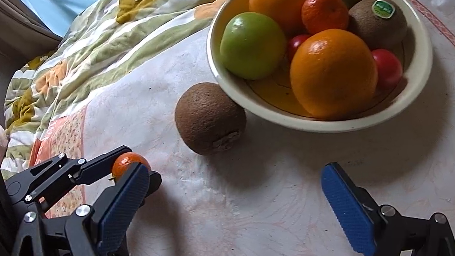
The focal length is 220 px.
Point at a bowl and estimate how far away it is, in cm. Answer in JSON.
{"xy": [414, 51], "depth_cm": 12.8}
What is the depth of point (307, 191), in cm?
13.4
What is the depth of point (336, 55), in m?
0.110
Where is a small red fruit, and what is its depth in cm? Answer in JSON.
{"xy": [389, 67], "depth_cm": 12.1}
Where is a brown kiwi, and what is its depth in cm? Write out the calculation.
Position in the image: (209, 120)
Edge pixels: (185, 143), (228, 97)
Span in pixels = sqrt((228 - 185)**2 + (143 - 97)**2) = 63 px
Real span ~ 4.5 cm
Distance from the camera = focal length * real span / span in pixels = 220 * 4.5 / 63 = 15.7 cm
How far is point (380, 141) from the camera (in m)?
0.130
